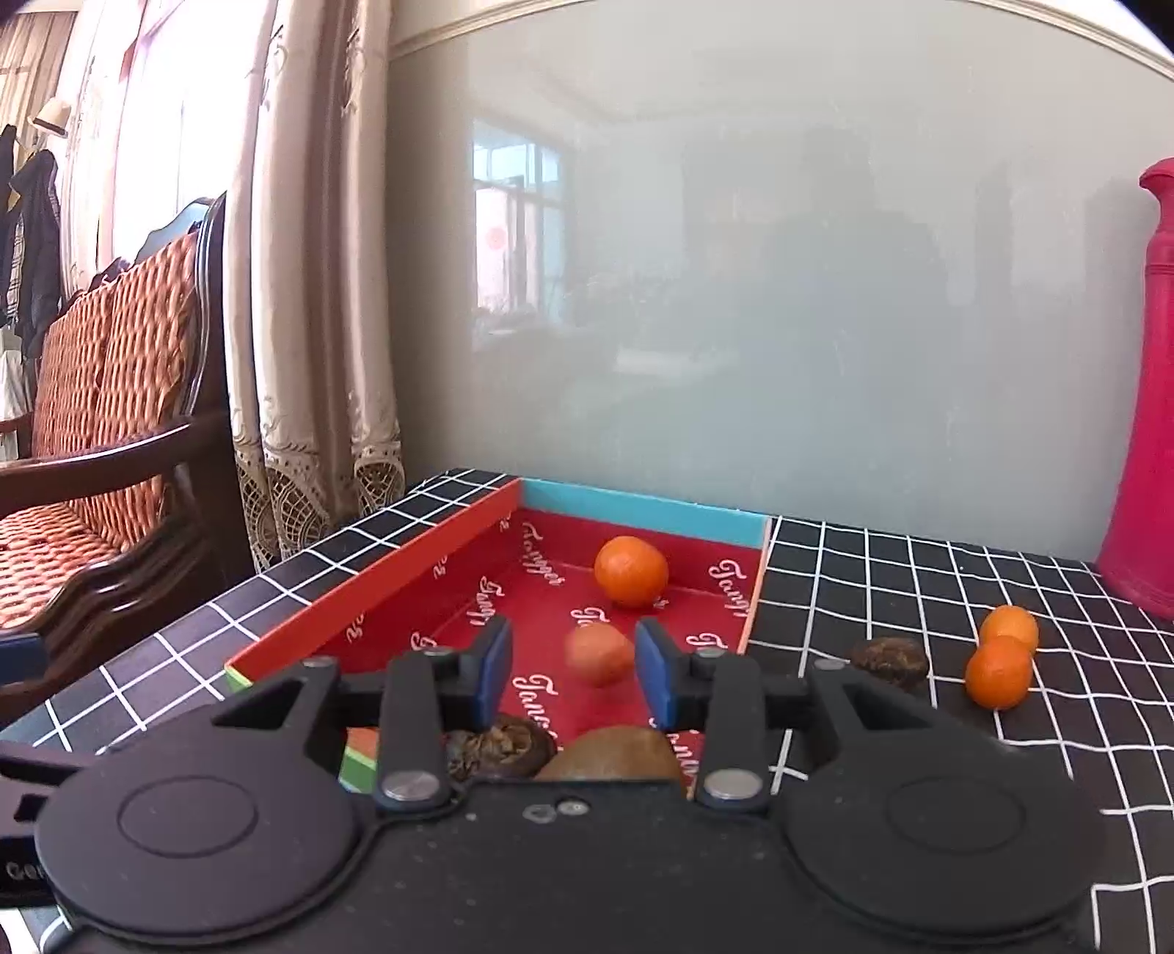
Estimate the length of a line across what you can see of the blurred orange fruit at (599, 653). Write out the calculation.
Real span ≈ 3.2 cm
Edge pixels: (599, 621), (599, 687)
Span in the image = 687 - 621 = 66 px
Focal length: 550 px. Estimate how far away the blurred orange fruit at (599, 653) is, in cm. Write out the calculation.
Depth = focal length * real span / span in the image = 550 * 3.2 / 66 = 26.7 cm
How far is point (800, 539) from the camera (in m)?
0.415
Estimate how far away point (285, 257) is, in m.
0.484
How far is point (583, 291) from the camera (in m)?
0.520
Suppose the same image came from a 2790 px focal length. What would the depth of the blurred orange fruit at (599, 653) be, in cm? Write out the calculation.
Depth = focal length * real span / span in the image = 2790 * 3.2 / 66 = 135.3 cm
